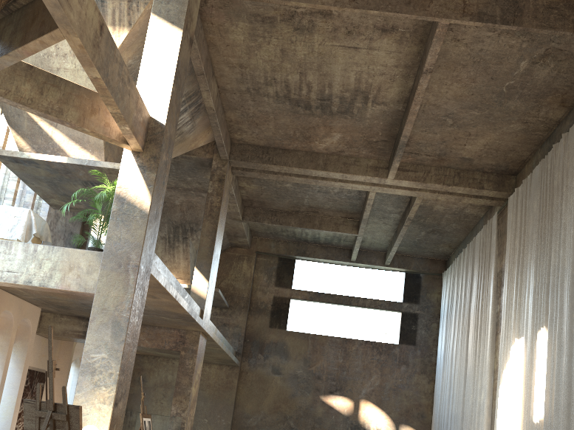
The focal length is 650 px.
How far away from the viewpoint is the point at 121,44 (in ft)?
42.4

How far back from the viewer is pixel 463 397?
19.9 metres

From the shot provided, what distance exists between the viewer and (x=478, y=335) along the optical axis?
19.2 m

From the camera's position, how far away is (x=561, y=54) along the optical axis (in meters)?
13.0

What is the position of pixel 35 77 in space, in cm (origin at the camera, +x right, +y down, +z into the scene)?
(-373, -203, 1004)

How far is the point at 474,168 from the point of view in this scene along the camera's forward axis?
18.4 meters

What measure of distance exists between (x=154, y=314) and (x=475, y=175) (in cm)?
969

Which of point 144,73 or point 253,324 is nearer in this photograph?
point 144,73

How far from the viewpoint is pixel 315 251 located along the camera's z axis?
89.7ft

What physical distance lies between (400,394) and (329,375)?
301 cm

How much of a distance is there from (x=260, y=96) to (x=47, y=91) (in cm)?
686

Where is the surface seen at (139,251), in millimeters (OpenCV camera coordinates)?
(-2325, 592, 10334)

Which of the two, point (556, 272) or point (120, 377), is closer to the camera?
point (120, 377)

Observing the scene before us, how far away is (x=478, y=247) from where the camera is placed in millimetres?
21022

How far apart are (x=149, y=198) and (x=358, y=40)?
568cm

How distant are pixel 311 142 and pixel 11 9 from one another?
10.4 metres

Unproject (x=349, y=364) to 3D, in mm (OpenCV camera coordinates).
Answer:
(2570, 6132, 26056)

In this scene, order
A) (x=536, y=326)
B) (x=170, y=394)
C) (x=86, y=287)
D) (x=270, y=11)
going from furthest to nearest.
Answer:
(x=170, y=394) > (x=536, y=326) > (x=270, y=11) > (x=86, y=287)

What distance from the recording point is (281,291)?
27.1 meters

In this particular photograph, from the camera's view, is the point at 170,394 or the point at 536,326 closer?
the point at 536,326

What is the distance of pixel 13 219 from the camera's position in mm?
11680

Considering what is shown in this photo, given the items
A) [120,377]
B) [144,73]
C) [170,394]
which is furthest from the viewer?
[170,394]

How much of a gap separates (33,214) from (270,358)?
1611cm
